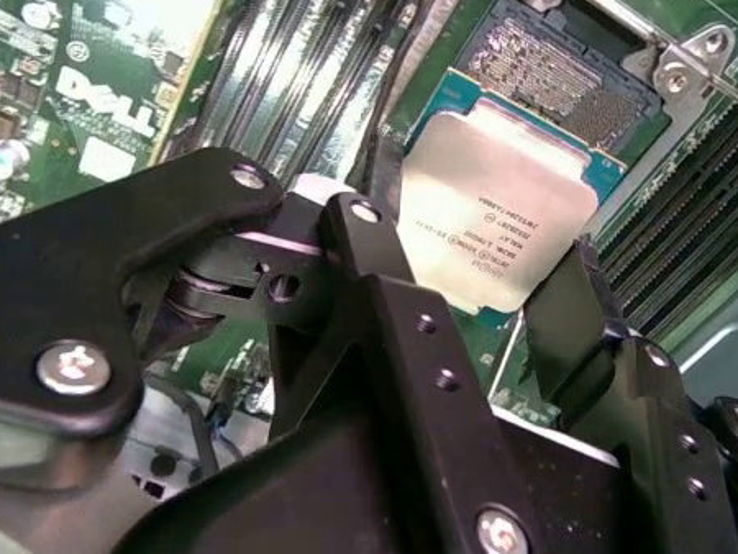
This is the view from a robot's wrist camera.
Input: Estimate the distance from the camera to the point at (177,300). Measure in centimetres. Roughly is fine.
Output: around 10 cm
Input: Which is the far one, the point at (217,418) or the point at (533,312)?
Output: the point at (217,418)
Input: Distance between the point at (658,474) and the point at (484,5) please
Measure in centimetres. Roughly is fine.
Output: around 12 cm
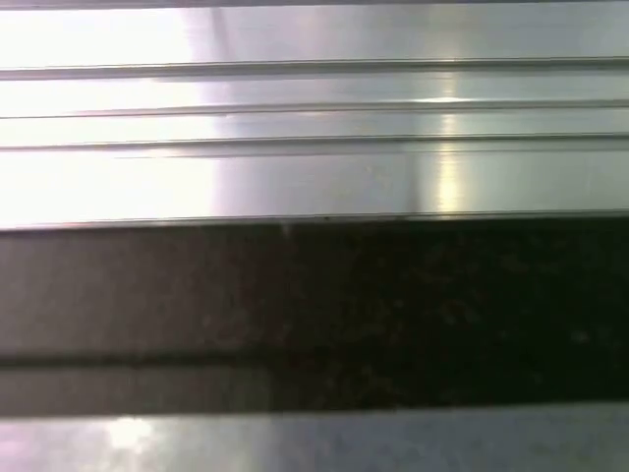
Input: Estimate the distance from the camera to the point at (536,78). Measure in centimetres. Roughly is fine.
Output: around 19 cm
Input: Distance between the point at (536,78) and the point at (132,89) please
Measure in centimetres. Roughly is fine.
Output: around 20 cm
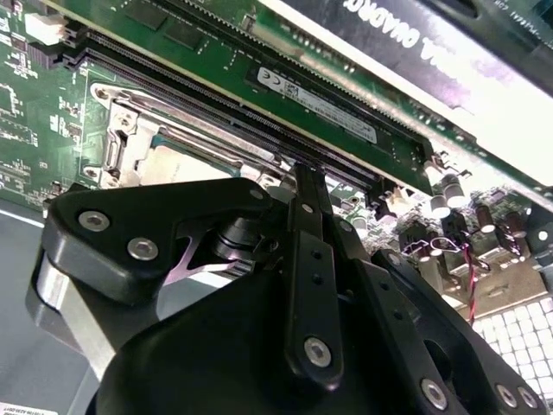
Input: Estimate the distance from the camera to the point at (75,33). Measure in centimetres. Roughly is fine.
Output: around 11 cm
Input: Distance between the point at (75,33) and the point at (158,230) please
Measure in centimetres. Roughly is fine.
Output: around 8 cm
